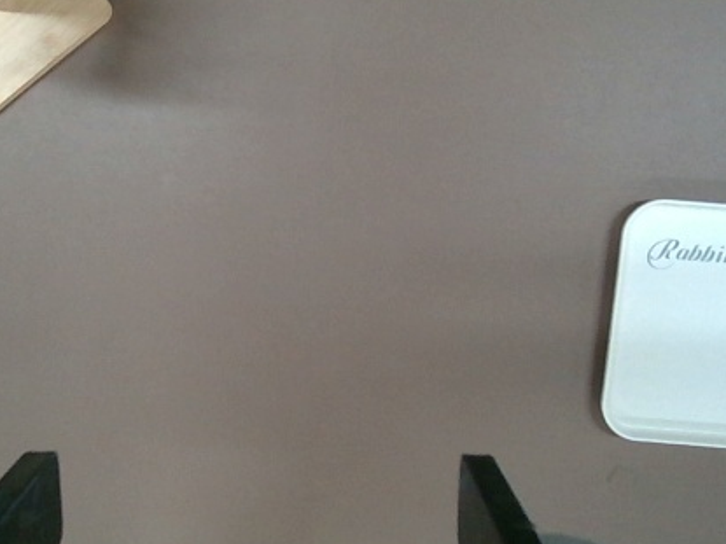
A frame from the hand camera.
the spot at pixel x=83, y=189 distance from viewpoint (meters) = 0.608
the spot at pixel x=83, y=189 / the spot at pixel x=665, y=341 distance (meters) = 0.554
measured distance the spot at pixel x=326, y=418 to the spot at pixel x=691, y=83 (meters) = 0.448
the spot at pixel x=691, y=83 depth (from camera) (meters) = 0.614
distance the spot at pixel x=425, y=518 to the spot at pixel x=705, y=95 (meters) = 0.464
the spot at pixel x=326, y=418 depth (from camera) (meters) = 0.650
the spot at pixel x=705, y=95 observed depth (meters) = 0.616
